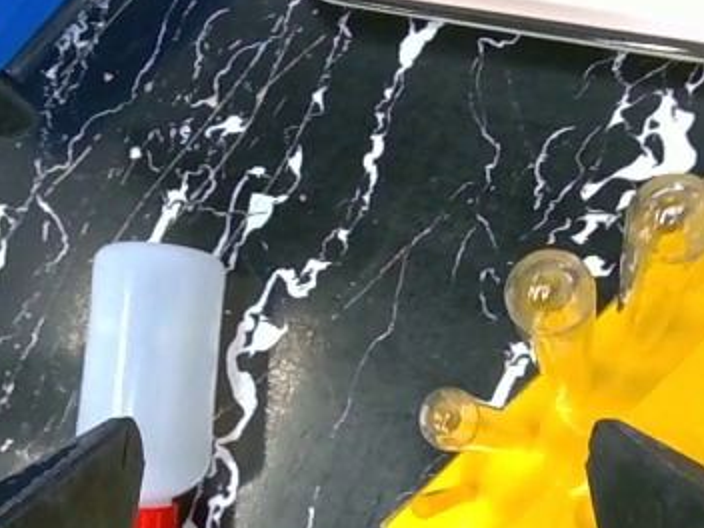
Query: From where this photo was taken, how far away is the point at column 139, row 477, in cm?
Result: I'd say 14.6 centimetres.
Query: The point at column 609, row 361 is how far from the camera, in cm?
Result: Maybe 30.8 centimetres.
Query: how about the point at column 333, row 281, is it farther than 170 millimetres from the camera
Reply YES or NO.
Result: YES
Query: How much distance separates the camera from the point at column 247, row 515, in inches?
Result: 14.0 inches.
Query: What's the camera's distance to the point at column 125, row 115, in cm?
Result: 42.5 centimetres, roughly.
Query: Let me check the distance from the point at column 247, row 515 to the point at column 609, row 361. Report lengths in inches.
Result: Around 7.0 inches, point to point.
